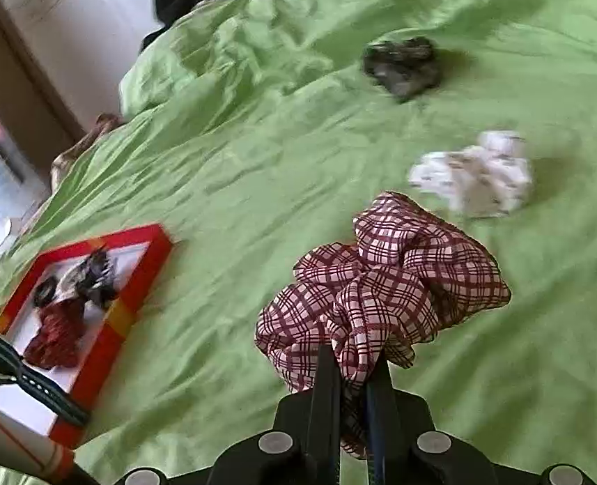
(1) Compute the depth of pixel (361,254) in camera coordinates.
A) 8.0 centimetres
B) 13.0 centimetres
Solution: B
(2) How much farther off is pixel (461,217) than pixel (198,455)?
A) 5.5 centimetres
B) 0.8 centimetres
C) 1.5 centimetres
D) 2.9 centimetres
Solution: A
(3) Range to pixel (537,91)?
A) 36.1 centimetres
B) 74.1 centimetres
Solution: A
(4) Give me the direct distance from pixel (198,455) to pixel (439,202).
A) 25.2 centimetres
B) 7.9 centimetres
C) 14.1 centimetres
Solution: A
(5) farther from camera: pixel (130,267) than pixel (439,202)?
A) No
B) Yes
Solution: B
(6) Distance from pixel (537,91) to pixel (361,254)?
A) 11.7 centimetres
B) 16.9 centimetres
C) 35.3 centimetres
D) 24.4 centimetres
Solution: C
